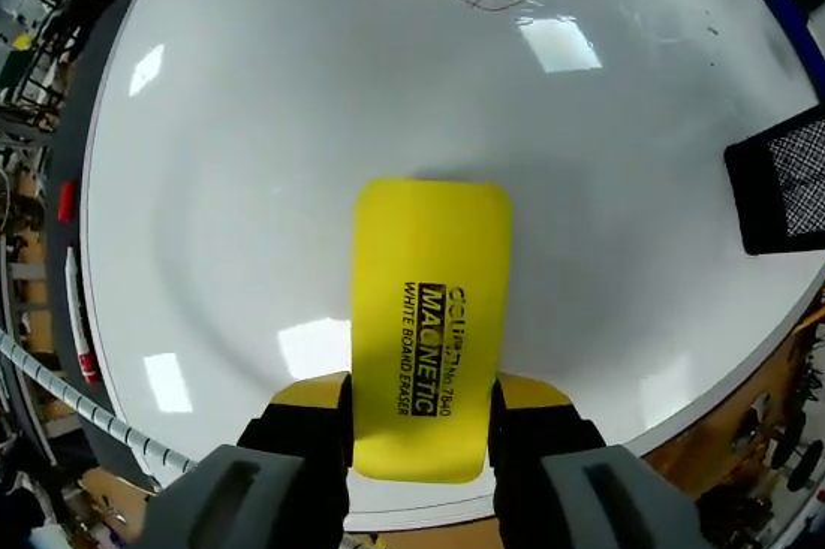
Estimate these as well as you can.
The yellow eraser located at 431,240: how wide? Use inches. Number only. 1.7
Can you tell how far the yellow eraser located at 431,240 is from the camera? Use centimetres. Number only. 9.0
